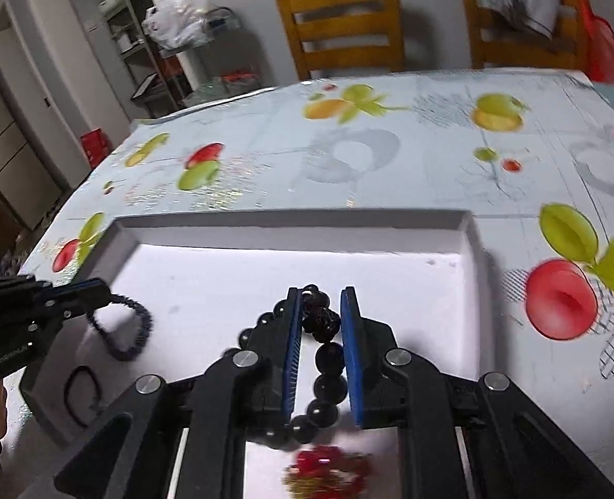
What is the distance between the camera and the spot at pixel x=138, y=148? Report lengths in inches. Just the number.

18.4

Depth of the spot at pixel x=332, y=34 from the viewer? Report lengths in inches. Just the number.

34.1

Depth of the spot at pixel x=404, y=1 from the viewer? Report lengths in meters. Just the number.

0.786

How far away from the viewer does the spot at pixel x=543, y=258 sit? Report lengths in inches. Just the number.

6.2

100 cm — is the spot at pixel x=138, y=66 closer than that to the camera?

No.

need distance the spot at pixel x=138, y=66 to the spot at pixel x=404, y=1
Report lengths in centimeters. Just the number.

221.4

